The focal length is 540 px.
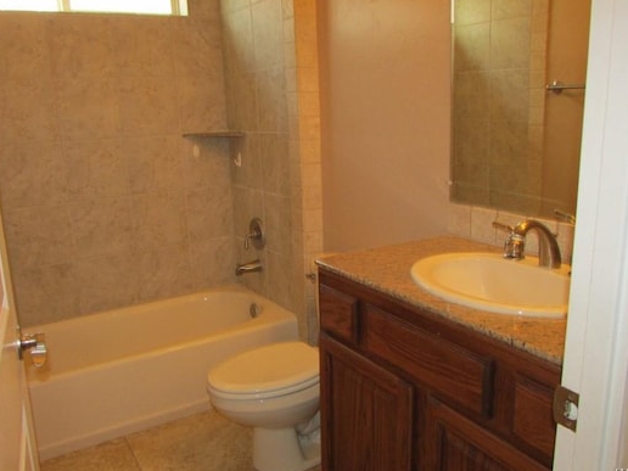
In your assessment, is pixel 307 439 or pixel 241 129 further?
pixel 241 129

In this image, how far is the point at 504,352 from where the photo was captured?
1.12 metres

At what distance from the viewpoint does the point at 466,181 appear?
1.81 meters

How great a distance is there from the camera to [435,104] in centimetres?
186

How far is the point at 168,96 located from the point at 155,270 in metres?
0.97

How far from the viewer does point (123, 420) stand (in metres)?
2.41

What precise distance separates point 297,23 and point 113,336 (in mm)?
1884

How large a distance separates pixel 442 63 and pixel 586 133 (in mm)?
1241

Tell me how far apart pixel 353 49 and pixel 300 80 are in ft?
0.94

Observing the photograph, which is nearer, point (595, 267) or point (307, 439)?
point (595, 267)

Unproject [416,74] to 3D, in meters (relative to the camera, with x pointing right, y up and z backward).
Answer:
(0.36, 0.56, -1.90)

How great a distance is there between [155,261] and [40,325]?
668 millimetres

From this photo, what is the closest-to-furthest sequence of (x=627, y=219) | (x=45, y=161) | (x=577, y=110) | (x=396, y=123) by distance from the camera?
(x=627, y=219) < (x=577, y=110) < (x=396, y=123) < (x=45, y=161)

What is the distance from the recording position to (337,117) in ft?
7.55

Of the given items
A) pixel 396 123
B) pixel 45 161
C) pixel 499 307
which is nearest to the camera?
pixel 499 307

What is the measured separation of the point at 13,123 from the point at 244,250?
1.34 metres

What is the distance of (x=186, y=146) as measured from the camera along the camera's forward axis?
2.99 meters

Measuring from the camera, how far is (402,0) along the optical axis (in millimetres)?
1885

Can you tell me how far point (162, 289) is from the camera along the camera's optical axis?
309 cm

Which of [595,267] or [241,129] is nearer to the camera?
[595,267]

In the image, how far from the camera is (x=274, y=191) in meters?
2.67

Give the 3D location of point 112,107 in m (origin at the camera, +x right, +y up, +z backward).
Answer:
(-1.05, 0.66, -2.77)

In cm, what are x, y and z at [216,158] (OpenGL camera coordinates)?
(-56, 44, -308)
